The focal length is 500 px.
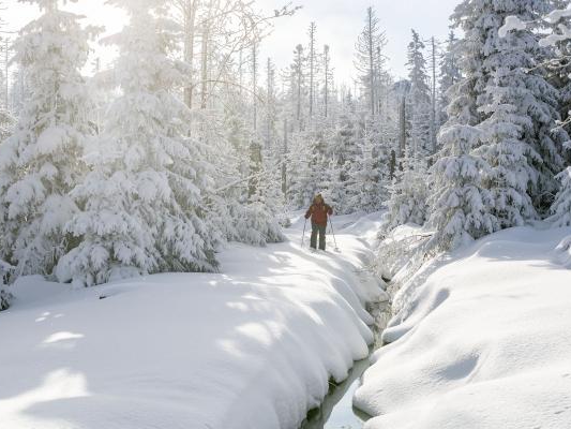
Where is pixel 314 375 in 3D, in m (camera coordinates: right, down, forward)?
(0.42, 2.33, 7.29)

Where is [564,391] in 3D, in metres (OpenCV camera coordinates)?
(2.40, 1.53, 4.32)

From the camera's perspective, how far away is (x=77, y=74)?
12481mm

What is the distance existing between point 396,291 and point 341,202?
25.9 meters

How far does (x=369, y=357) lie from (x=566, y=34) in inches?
271

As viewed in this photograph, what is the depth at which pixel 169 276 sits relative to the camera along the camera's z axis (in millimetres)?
11021

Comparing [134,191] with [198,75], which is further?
[198,75]

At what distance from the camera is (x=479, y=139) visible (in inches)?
636

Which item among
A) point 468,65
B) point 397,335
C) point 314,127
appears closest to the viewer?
point 397,335

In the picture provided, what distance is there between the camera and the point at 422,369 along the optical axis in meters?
6.85

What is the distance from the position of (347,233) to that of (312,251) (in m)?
13.5

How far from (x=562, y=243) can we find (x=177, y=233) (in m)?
8.82

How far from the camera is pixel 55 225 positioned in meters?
11.7

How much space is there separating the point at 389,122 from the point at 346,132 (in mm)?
4285

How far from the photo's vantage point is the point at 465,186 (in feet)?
46.5

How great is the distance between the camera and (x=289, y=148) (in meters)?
54.2

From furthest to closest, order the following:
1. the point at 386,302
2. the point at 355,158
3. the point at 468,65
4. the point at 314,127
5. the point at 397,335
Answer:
the point at 314,127 → the point at 355,158 → the point at 468,65 → the point at 386,302 → the point at 397,335

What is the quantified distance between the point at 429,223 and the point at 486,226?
1.58 metres

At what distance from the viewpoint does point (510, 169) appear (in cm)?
1540

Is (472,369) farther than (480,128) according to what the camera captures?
No

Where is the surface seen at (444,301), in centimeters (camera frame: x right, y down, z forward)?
(304, 168, 966)

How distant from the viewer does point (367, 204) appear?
37.7 meters

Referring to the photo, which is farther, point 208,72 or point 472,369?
point 208,72
